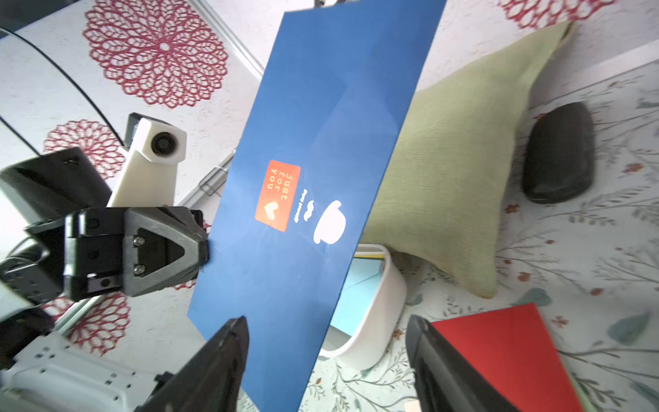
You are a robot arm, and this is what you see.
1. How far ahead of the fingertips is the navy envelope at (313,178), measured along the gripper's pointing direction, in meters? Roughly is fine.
0.06 meters
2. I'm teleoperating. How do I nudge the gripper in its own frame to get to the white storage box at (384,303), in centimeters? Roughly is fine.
7 centimeters right, 15 centimeters down and 15 centimeters forward
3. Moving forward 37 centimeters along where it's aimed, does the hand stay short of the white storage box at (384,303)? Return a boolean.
False
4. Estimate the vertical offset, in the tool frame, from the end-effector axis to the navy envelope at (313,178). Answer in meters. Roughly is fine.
0.04 meters up
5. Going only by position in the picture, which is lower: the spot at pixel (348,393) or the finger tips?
The spot at pixel (348,393)
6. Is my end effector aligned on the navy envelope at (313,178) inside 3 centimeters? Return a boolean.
False
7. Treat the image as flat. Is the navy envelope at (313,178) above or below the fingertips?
Above
